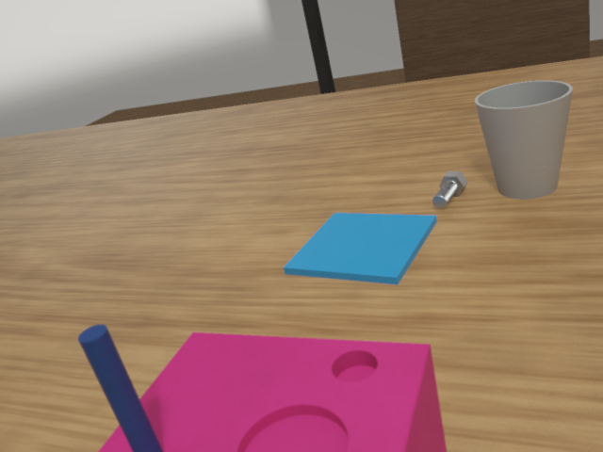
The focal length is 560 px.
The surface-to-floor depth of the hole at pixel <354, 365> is 6mm.
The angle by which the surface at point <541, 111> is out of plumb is 8°.
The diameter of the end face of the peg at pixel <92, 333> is 7mm.
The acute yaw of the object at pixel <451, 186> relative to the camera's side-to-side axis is 58°.
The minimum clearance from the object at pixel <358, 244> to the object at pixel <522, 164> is 51mm.
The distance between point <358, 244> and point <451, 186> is 83mm.
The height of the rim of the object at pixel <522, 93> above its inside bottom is 60mm.
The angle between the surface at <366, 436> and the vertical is 90°.
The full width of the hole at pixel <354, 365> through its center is 14mm.
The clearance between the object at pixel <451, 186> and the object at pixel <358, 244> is 13mm.
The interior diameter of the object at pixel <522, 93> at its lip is 54mm.
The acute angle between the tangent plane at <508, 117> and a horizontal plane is 82°.
